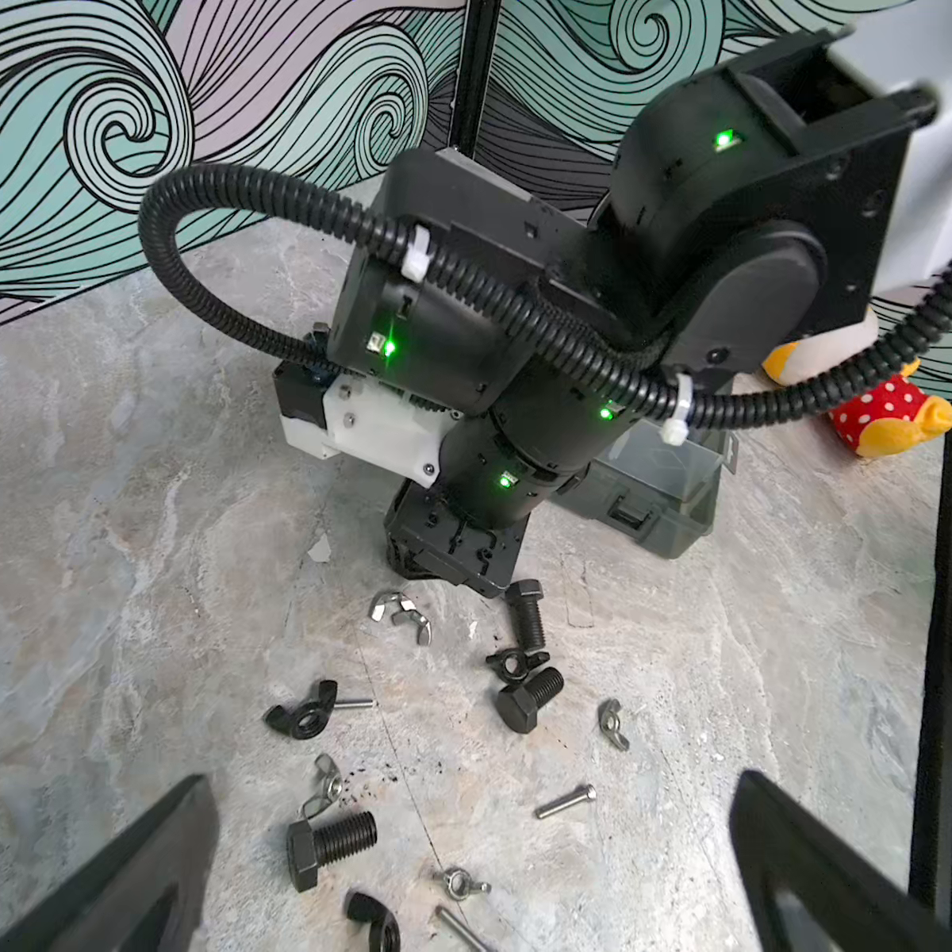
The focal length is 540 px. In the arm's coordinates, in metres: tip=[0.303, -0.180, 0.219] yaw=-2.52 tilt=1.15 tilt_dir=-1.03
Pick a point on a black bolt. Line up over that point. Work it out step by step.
Black bolt: pixel (313, 847)
Where the gripper would land: (402, 883)
Error right in the picture ≈ -0.043 m
Error up in the picture ≈ 0.011 m
Picture right, in the arm's axes = (cos(yaw), sin(yaw)) = (cos(-2.52), sin(-2.52)) = (-0.813, -0.582)
Picture up, in the arm's axes = (-sin(yaw), cos(yaw)) = (0.582, -0.813)
Move = error right · picture right + error up · picture up = -0.043 · (-0.813, -0.582) + 0.011 · (0.582, -0.813) = (0.041, 0.016) m
New position = tip + move = (0.303, -0.180) + (0.041, 0.016) = (0.344, -0.164) m
Length of the move = √(0.041² + 0.016²) = 0.044 m
Lined up already (within 0.02 m)? 0.044 ≥ 0.02, so no
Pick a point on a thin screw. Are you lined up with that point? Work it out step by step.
Thin screw: pixel (583, 795)
Where the gripper would land: (402, 883)
Error right in the picture ≈ 0.098 m
Error up in the picture ≈ 0.038 m
Picture right, in the arm's axes = (cos(yaw), sin(yaw)) = (cos(-2.52), sin(-2.52)) = (-0.813, -0.582)
Picture up, in the arm's axes = (-sin(yaw), cos(yaw)) = (0.582, -0.813)
Move = error right · picture right + error up · picture up = 0.098 · (-0.813, -0.582) + 0.038 · (0.582, -0.813) = (-0.058, -0.088) m
New position = tip + move = (0.303, -0.180) + (-0.058, -0.088) = (0.245, -0.268) m
Length of the move = √((-0.058)² + (-0.088)²) = 0.105 m
Lined up (within 0.02 m)? 0.105 ≥ 0.02, so no
